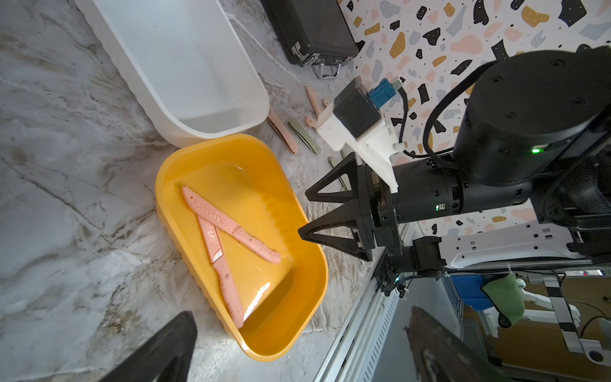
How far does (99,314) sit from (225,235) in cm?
13.6

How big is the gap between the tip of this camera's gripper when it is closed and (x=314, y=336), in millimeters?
310

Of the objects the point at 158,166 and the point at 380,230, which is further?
the point at 158,166

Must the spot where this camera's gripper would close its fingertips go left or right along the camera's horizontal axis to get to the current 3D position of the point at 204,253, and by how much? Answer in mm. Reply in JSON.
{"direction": "left", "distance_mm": 123}

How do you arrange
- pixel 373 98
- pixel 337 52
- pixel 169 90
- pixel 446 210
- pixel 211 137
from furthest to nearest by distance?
pixel 337 52 → pixel 169 90 → pixel 211 137 → pixel 446 210 → pixel 373 98

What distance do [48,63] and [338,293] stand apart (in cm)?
49.1

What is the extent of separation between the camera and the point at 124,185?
0.766 feet

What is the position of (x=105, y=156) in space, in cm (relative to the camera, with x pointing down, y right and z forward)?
(-4.3, -20.9, 22.8)

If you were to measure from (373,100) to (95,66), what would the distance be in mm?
307

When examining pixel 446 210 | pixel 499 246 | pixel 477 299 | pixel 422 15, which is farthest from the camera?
pixel 477 299

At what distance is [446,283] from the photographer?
0.882m

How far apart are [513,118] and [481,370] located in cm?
13.7

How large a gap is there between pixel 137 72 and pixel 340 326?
18.10 inches

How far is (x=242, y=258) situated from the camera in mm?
299

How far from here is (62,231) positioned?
0.194 metres

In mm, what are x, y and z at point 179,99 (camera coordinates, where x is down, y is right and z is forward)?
(-128, -170, 297)

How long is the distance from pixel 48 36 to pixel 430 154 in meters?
0.404

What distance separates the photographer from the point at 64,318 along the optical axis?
182 mm

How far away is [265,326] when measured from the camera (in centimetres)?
28.5

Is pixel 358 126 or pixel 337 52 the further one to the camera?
pixel 337 52

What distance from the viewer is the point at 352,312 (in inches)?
17.26

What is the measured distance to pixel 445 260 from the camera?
1.585 feet

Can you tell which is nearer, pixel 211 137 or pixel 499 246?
pixel 211 137

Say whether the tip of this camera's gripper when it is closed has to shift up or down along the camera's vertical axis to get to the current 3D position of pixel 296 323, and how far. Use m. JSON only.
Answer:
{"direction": "down", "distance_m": 0.099}

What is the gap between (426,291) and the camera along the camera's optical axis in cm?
71.8

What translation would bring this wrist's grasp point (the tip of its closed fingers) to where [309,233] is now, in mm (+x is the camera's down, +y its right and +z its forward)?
(-15, 8, 138)

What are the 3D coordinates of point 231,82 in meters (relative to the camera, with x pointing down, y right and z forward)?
(-0.175, -0.114, 0.345)
